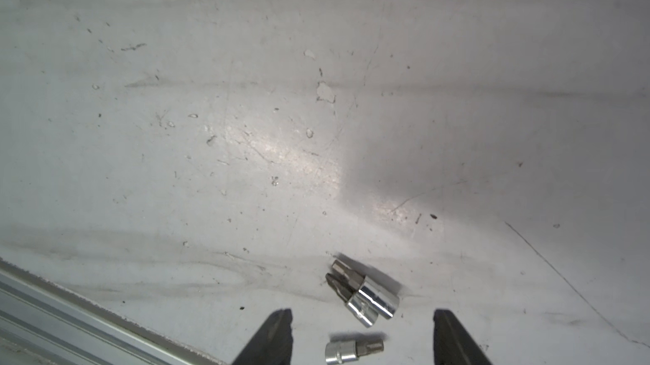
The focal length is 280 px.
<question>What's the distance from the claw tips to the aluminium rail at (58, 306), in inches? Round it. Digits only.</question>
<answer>9</answer>
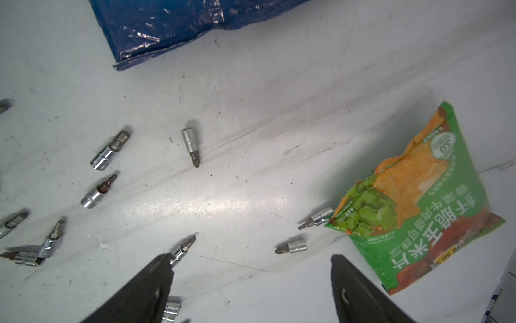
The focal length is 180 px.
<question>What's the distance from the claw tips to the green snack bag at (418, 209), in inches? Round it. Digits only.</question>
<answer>6</answer>
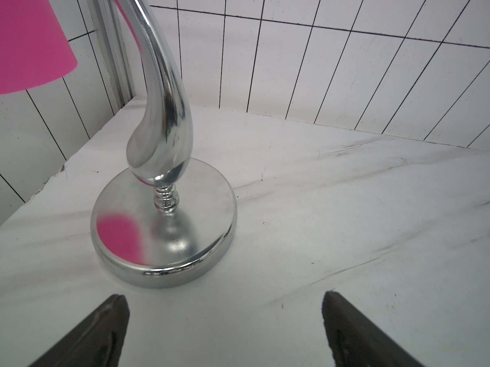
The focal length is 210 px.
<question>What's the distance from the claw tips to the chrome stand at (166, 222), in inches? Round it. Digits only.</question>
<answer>4</answer>
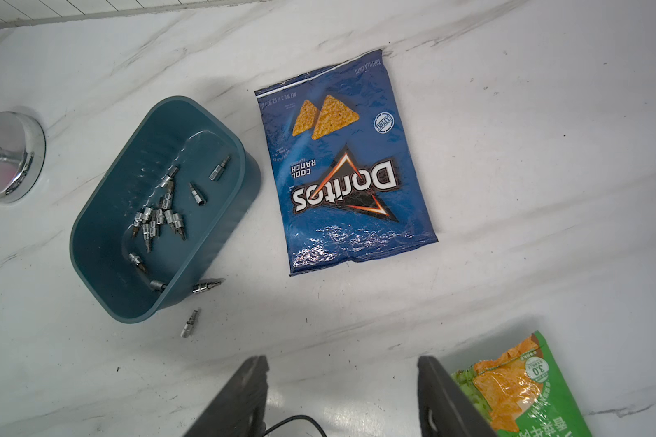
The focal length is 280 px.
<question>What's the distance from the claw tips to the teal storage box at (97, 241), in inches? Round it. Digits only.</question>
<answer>17</answer>
